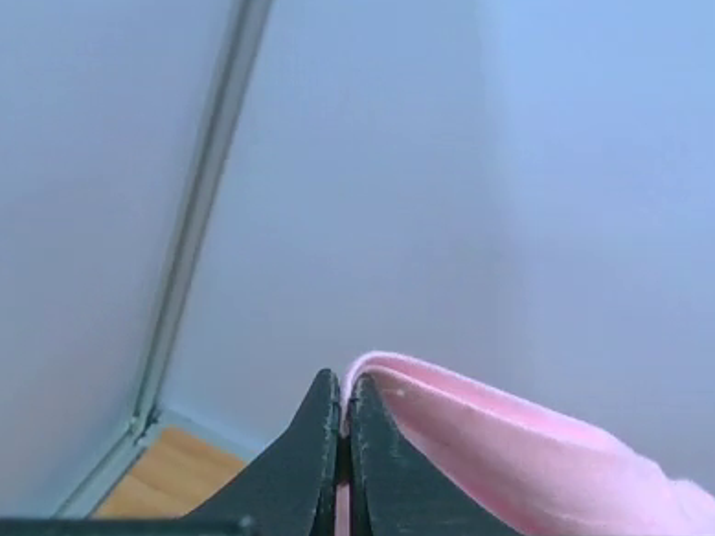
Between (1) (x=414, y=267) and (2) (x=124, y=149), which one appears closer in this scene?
(2) (x=124, y=149)

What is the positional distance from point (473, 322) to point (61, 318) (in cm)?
40.5

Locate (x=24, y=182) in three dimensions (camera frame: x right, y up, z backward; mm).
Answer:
(-214, 55, -459)

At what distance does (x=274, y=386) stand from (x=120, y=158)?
386mm

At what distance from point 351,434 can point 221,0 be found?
591 millimetres

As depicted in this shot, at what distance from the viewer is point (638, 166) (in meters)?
0.65

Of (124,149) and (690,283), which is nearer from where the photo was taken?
(124,149)

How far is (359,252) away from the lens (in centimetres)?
76.1

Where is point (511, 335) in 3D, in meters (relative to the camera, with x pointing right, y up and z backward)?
(0.162, -0.071, -0.753)

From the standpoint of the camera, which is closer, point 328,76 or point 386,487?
point 386,487

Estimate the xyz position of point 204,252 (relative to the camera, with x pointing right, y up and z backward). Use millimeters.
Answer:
(-173, 17, -813)

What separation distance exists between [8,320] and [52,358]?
0.10 meters

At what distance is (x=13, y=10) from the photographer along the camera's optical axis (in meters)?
0.38

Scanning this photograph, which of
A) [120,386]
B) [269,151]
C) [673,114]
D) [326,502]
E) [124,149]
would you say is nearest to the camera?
[326,502]

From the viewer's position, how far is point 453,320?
0.77 metres

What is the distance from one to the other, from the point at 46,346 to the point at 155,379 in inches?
12.05

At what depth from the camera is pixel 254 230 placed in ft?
2.57

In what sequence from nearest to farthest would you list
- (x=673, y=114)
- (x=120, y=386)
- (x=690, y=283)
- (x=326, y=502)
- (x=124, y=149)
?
(x=326, y=502), (x=124, y=149), (x=673, y=114), (x=690, y=283), (x=120, y=386)

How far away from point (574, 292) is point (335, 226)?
25.2 cm

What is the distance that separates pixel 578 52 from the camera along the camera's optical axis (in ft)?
2.04

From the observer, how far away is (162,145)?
0.65 meters

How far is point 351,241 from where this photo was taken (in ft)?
2.48

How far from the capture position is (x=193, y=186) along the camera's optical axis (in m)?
0.75
